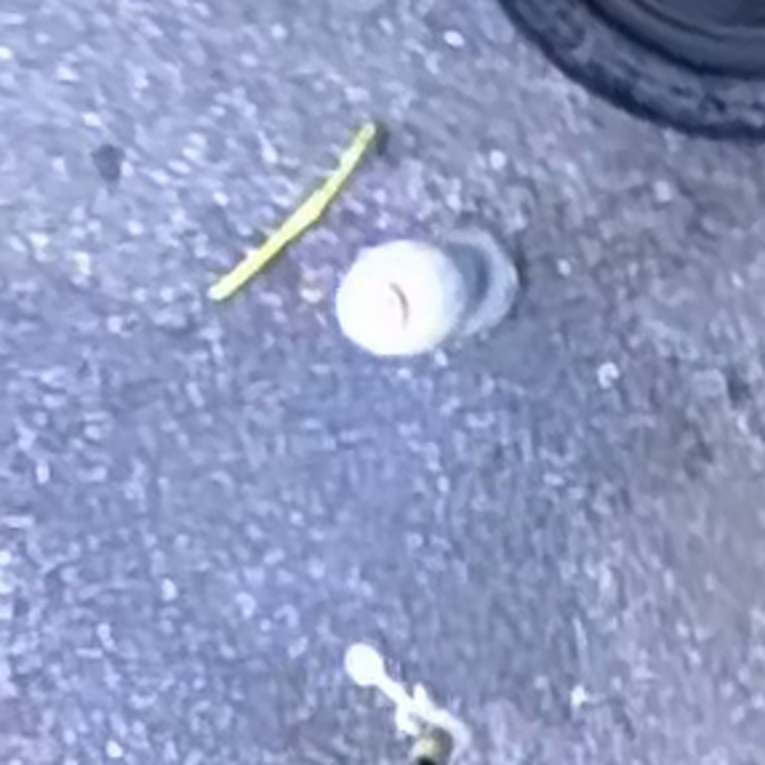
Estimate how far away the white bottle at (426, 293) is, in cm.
100.6
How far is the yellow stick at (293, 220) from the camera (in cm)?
111.1
